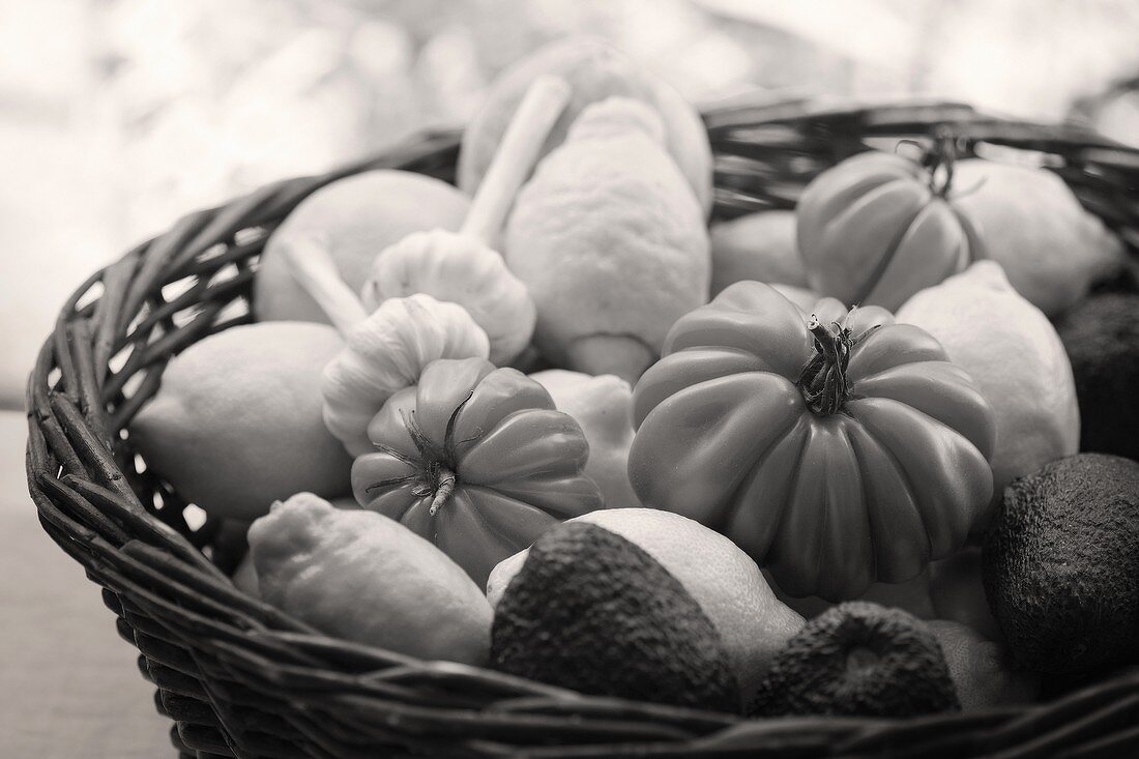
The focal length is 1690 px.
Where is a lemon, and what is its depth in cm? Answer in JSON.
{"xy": [701, 579], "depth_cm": 45.7}
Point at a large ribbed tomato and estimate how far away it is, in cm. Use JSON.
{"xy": [813, 439], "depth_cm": 48.5}
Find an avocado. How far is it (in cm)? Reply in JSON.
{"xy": [610, 624], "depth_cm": 41.2}
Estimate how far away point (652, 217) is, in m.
0.581
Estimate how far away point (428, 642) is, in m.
0.434
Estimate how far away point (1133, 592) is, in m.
0.473
